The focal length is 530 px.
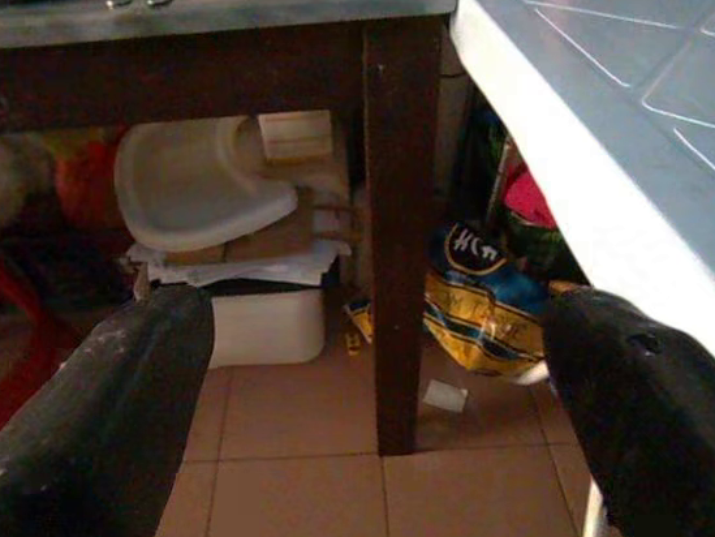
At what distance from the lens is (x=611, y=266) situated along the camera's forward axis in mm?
180

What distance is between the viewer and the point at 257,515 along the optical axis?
0.805 metres

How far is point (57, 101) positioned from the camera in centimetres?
43.1

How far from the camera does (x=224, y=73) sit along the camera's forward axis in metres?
0.423

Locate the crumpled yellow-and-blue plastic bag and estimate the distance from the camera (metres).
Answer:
(487,303), 0.828 metres

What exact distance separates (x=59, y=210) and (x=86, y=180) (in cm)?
9.8

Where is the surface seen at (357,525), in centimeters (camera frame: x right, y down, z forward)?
(-0.1, 39.0, 79.2)

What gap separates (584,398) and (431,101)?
0.385 m

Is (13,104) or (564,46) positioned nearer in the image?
(564,46)

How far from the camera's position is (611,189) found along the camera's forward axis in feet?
0.595

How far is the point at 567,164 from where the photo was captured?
0.212 m

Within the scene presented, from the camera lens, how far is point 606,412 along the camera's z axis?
8.0 cm

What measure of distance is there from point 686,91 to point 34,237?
3.570 ft

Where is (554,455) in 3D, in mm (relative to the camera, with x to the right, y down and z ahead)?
(321, 306, 865)

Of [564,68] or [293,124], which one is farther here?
[293,124]

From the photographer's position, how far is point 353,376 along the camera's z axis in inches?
38.15

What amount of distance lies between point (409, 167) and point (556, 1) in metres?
0.183

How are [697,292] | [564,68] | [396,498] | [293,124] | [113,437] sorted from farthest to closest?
[293,124] > [396,498] > [564,68] > [697,292] > [113,437]
